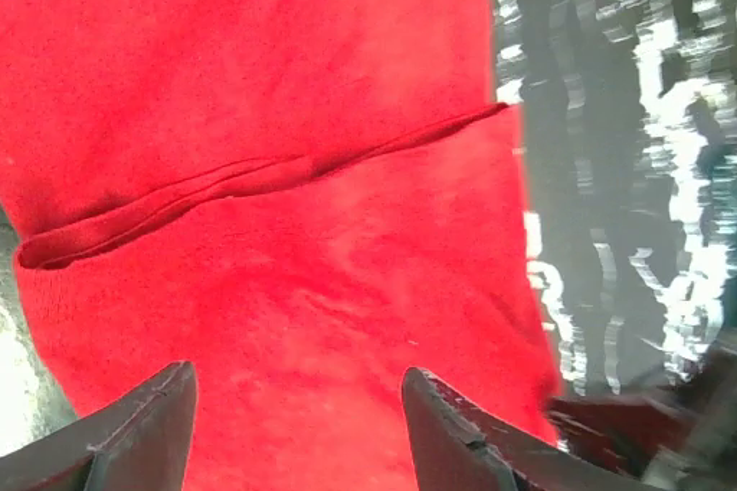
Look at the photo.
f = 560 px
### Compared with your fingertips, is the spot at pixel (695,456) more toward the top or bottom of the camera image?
bottom

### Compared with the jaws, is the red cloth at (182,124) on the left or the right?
left

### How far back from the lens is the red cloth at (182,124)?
about 22.7 cm

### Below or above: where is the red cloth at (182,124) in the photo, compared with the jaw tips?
above

